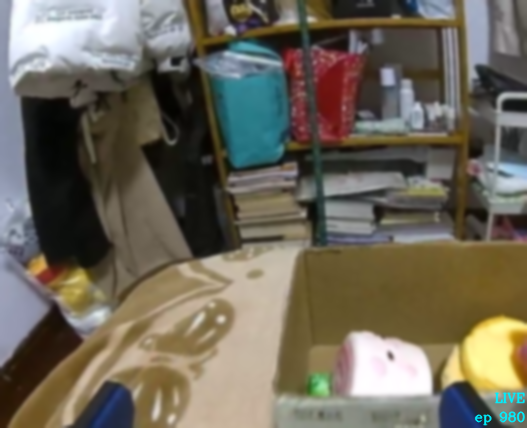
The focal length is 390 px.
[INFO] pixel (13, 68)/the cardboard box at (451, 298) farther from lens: pixel (13, 68)
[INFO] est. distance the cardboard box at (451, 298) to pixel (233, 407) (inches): 8
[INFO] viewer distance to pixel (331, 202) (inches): 43
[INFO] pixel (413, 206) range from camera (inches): 42
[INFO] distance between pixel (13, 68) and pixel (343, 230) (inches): 37
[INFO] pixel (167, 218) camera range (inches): 42
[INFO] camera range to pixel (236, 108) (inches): 38
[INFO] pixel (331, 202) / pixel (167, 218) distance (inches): 18
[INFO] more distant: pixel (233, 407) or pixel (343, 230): pixel (343, 230)
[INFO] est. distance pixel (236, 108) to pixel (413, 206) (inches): 22
